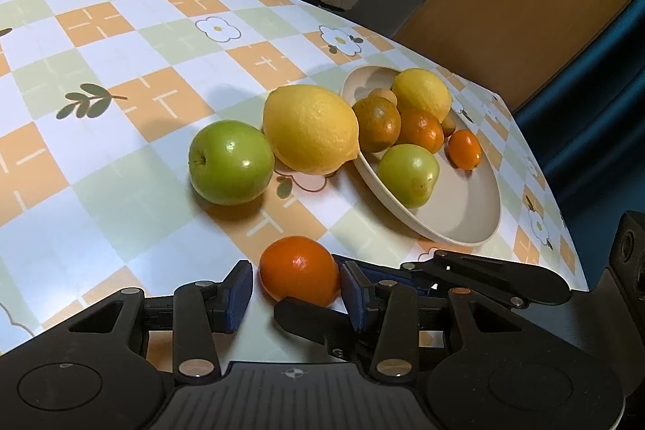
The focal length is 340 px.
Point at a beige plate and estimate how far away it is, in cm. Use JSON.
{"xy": [461, 212], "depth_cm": 28.9}
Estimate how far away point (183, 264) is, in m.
0.163
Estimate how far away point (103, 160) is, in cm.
16.9
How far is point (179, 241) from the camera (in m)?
0.168
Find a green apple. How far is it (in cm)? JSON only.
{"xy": [231, 160], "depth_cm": 16.0}
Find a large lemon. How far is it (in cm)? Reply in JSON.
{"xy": [309, 125], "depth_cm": 18.9}
